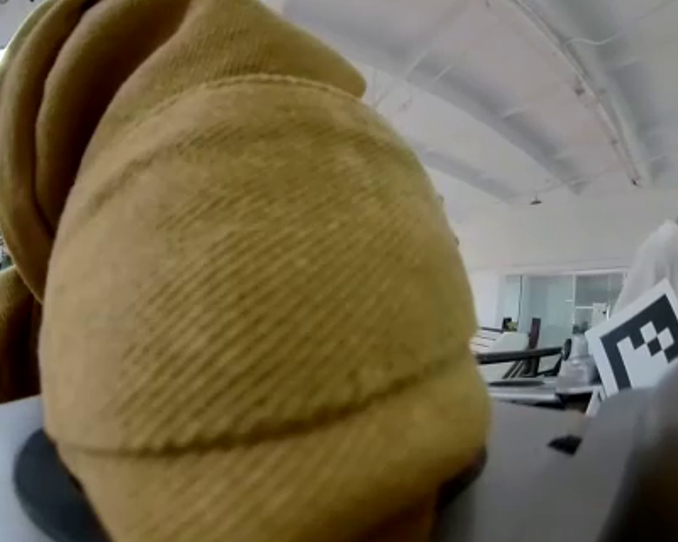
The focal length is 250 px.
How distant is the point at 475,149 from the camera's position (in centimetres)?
380.2

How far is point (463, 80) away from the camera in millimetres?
2381

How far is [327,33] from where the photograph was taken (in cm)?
187.6

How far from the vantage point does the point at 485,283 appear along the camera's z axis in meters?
6.23

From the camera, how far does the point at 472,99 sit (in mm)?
2612

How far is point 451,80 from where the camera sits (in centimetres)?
238.9

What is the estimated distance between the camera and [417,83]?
237.3 cm

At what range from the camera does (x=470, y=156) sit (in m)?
4.04

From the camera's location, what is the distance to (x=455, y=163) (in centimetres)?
430.4
